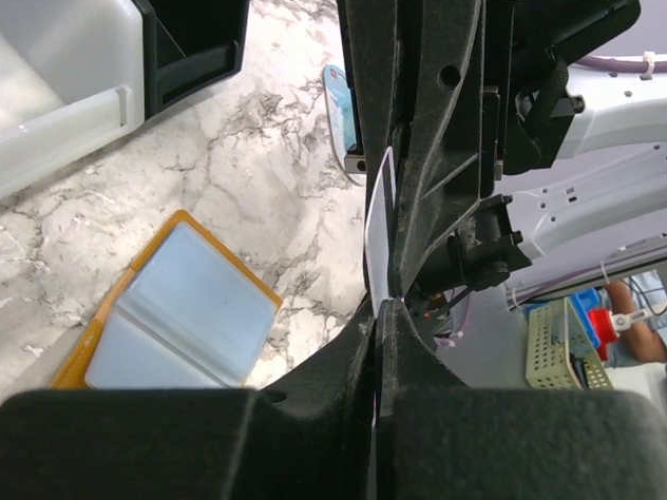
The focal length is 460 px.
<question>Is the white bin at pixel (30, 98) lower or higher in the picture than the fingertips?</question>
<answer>higher</answer>
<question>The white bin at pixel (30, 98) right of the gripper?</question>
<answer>no</answer>
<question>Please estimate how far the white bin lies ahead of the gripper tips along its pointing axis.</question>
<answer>0.147 meters</answer>
